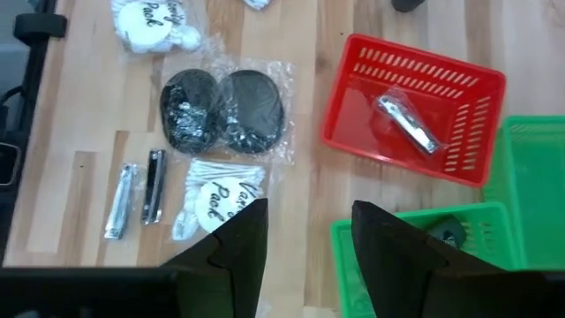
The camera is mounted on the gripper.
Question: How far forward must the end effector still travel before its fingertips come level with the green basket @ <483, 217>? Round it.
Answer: ~13 cm

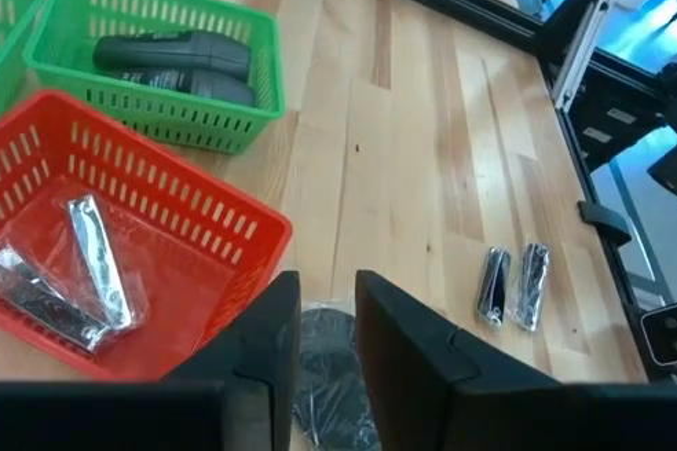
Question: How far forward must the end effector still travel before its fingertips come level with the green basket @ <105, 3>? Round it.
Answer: ~26 cm

